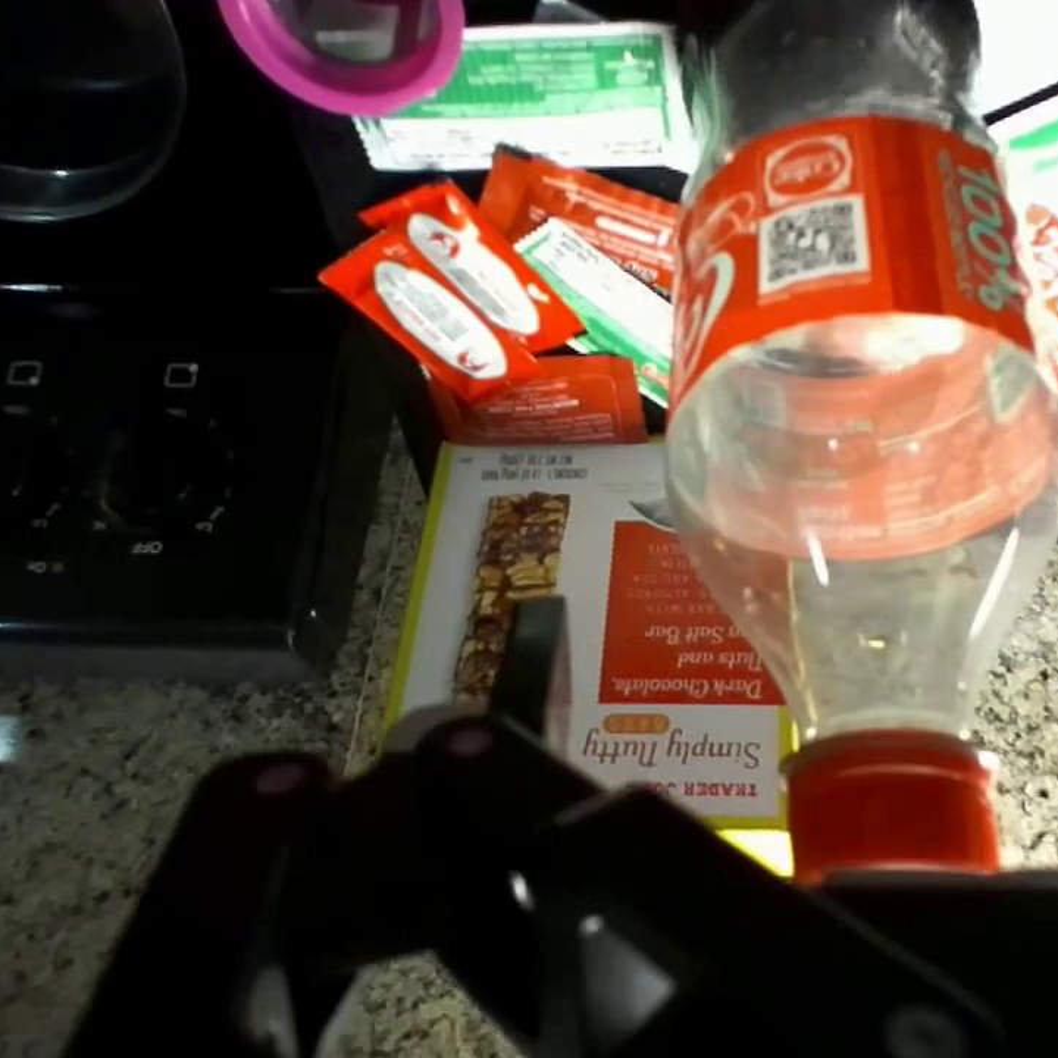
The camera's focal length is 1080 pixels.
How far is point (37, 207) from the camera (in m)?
0.493
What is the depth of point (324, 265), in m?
0.357
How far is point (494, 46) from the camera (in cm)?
28.1
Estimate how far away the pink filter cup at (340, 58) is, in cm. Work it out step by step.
Real size ≈ 4.7 cm
Endpoints: (249, 58), (457, 58)
Apparent size = 457 − 249 = 208 px
Depth = focal length × real size / apparent size = 1080 × 4.7 / 208 = 24.4 cm
